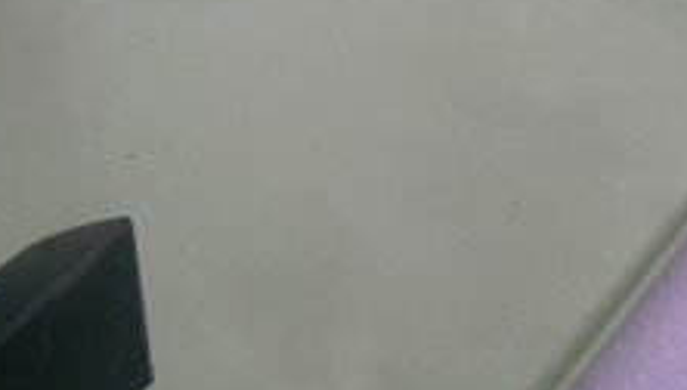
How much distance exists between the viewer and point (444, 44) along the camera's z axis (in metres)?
0.244

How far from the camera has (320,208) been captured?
0.214 m

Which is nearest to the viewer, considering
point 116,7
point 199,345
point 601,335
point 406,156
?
point 601,335

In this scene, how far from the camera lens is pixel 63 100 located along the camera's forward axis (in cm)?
25.5

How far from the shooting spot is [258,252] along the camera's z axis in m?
0.208

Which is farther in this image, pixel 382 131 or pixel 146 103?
pixel 146 103

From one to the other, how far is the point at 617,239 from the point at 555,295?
27 mm

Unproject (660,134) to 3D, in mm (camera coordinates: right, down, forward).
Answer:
(104, -20, 210)

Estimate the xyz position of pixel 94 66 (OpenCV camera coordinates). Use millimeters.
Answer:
(-92, -48, 263)

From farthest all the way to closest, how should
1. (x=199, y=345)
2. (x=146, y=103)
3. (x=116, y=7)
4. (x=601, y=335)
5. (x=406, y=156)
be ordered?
(x=116, y=7) → (x=146, y=103) → (x=406, y=156) → (x=199, y=345) → (x=601, y=335)

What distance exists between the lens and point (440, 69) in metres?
0.238

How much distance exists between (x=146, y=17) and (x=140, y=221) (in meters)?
0.096

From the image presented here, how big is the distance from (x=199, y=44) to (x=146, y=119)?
38 mm

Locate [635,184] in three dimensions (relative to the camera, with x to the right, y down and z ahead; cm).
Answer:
(9.1, -0.3, 20.2)

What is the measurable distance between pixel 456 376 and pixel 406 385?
0.014 meters

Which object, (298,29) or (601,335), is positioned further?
(298,29)

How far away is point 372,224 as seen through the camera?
0.683 ft

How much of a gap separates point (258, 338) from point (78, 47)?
146 millimetres

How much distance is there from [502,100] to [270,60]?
8.7 centimetres

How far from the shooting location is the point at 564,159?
0.211 meters

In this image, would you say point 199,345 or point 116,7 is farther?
point 116,7

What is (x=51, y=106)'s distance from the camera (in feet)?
0.834

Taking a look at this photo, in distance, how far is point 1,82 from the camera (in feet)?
0.869
